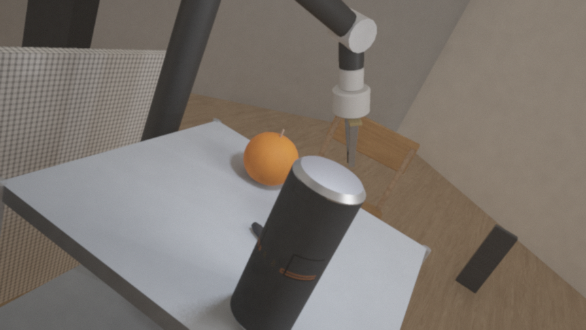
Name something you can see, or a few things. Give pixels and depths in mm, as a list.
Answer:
- can (296,243): 279 mm

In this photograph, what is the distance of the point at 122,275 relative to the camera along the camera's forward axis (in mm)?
319

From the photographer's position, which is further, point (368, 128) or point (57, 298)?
point (368, 128)

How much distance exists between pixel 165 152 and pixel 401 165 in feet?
5.629

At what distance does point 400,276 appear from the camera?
46.7 centimetres

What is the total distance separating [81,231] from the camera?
340mm

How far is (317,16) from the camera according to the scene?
706mm

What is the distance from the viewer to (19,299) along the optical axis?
17.66 inches

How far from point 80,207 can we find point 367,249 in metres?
0.295

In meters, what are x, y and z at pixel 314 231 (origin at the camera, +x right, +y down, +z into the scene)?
(0.013, 0.042, 0.274)

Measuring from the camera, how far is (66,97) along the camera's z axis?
71.3cm

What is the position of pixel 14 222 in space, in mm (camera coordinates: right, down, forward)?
(-492, 102, 766)

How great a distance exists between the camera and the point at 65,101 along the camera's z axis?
716mm

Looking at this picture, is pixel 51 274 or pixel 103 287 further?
pixel 51 274

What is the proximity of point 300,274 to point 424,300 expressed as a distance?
2430 millimetres

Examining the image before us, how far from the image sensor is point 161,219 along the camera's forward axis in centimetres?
39.0

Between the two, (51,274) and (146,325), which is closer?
(146,325)

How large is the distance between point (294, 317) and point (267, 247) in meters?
0.063
